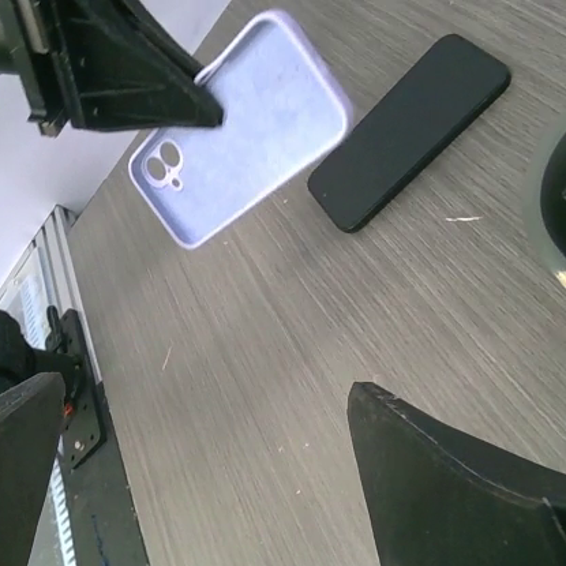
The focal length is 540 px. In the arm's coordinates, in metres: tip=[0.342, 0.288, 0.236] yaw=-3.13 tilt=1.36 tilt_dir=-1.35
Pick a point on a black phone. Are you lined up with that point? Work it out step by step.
Black phone: pixel (454, 81)
Spot straight below the gripper: (481, 473)
Error right in the image: about 0.037 m, ignoring height (the point only appears left of the landing spot because of the viewpoint)
Error up in the image: about 0.254 m
Image right, in the arm's axes = (cos(yaw), sin(yaw)) = (cos(-3.13), sin(-3.13)) = (-1.000, -0.012)
Image up, in the arm's axes = (-sin(yaw), cos(yaw)) = (0.012, -1.000)
Move = error right * image right + error up * image up = 0.037 * (-1.000, -0.012) + 0.254 * (0.012, -1.000) = (-0.034, -0.254) m
Target = tip + move = (0.342, 0.288) + (-0.034, -0.254) = (0.308, 0.034) m
Length of the move = sqrt((-0.034)^2 + (-0.254)^2) = 0.256 m
Lined up (within 0.02 m)? 0.256 >= 0.02, so no
